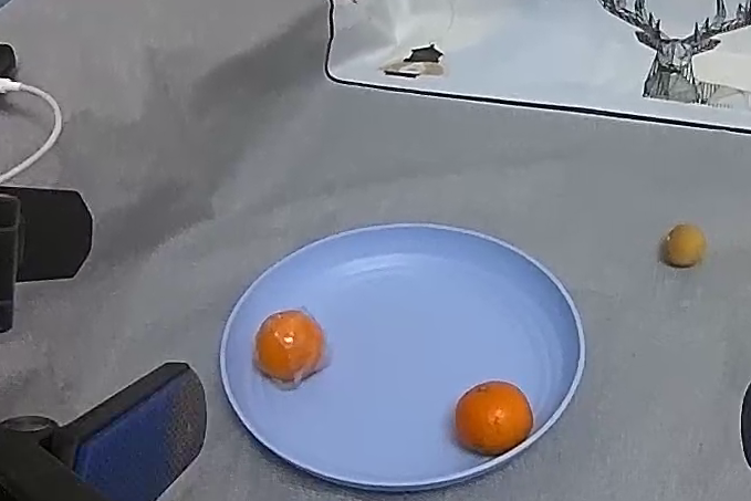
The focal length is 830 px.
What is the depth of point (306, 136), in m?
0.66
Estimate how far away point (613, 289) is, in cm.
51.0
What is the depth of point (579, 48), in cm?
76.4
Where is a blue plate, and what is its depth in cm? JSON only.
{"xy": [406, 291], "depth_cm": 50.1}
